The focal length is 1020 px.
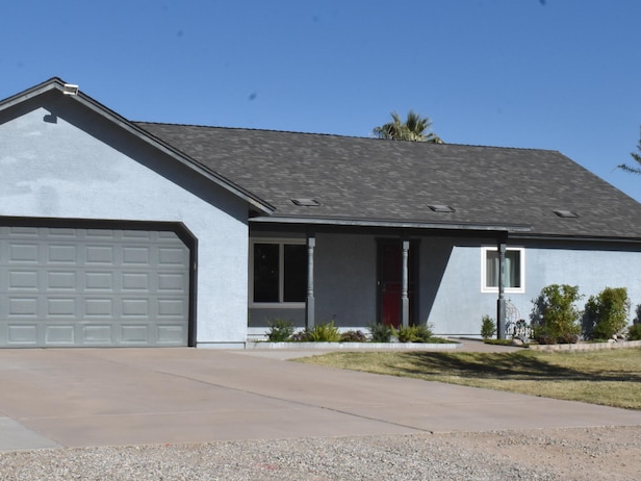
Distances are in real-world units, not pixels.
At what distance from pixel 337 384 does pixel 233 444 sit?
5.44m

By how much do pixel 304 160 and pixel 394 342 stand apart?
6.49 metres

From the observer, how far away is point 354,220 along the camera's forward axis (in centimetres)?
2269

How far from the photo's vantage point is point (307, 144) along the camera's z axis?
92.7ft

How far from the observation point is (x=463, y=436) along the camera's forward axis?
9.61 metres

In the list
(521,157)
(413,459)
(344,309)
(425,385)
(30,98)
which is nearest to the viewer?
(413,459)

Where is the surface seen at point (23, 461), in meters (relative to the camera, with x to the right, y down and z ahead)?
(-2.29, 1.71, 7.68)

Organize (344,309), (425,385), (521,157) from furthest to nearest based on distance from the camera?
1. (521,157)
2. (344,309)
3. (425,385)

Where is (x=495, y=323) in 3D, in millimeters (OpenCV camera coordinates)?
(4328, 2051, 25468)

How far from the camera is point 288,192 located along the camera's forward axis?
23.8 m

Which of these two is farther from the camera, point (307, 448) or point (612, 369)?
point (612, 369)

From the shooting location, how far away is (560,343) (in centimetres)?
2347

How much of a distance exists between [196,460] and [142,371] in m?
7.19

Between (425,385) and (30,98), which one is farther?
(30,98)

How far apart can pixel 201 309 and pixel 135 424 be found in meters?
10.0

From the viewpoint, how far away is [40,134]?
1864cm

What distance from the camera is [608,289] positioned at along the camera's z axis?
2650 centimetres

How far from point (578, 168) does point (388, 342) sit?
1239 cm

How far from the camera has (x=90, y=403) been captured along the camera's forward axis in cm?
1116

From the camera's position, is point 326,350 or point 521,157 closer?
point 326,350

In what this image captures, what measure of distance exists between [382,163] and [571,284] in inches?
231

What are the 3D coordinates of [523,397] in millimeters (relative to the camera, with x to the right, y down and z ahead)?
(2593, 2003, 13158)

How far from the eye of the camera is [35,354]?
17.3m
